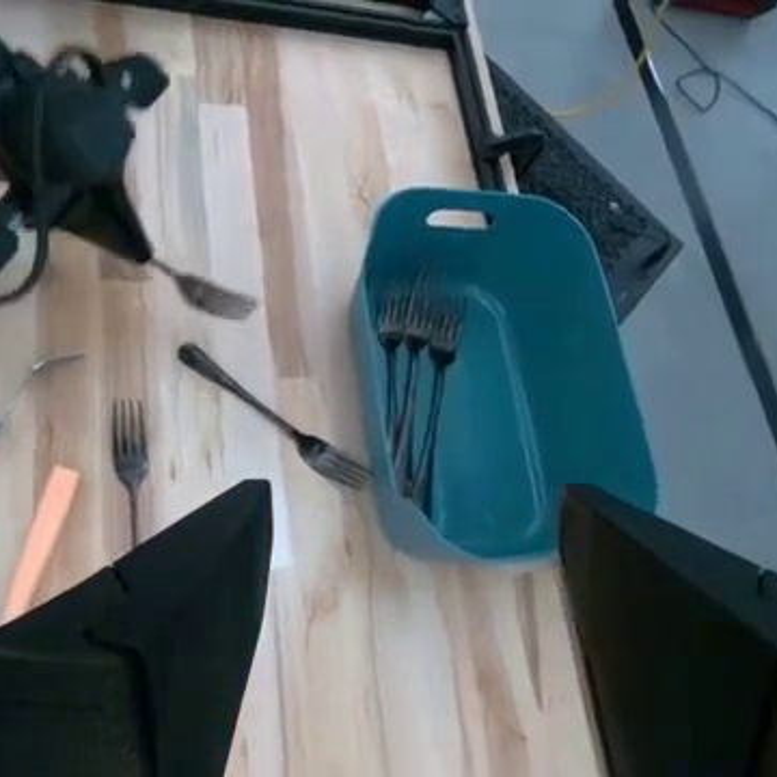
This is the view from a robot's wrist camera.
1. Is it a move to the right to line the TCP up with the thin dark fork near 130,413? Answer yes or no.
no
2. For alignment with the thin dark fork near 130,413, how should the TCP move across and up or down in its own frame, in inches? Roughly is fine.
Move the gripper 7 inches left and 5 inches down.
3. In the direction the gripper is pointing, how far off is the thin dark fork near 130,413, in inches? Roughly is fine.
Close to 15 inches.
